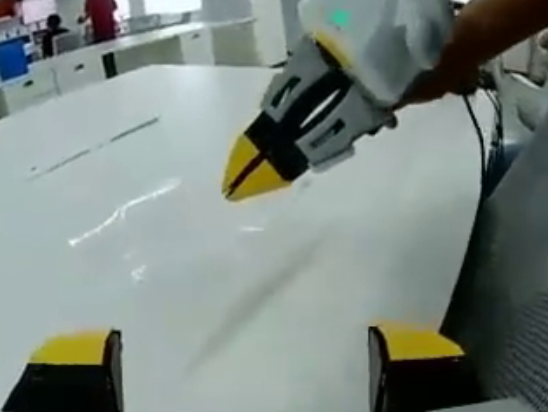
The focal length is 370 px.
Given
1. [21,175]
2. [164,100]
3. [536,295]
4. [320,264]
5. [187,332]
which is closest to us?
[536,295]

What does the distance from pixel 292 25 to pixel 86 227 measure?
200.41 inches

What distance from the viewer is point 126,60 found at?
2.90m

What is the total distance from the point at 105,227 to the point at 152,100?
22.16 inches

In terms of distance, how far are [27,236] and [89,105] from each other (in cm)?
63.9

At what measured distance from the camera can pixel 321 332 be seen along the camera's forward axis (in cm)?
25.0

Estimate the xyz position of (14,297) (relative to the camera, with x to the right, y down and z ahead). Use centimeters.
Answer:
(-24.0, 9.5, 28.0)

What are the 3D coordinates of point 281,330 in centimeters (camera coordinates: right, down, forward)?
(0.7, 8.9, 25.4)

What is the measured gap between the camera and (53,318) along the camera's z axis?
263mm

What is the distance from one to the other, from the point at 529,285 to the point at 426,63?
6.66 inches

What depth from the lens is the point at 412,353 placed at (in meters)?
0.09

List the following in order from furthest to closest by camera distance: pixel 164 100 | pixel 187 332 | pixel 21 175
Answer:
pixel 164 100, pixel 21 175, pixel 187 332

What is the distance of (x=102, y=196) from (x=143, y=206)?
0.08 meters

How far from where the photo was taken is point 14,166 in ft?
1.84

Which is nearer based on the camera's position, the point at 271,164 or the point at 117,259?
the point at 271,164

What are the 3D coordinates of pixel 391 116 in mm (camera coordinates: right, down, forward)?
(77, -56, 224)

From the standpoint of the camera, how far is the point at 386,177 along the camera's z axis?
16.84 inches

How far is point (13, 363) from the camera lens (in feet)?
0.71

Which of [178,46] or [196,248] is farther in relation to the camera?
[178,46]

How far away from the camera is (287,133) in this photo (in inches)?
9.99

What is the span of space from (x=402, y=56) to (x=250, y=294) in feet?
0.68

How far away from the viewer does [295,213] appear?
1.249ft

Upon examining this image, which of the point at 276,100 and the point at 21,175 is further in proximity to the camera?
the point at 21,175
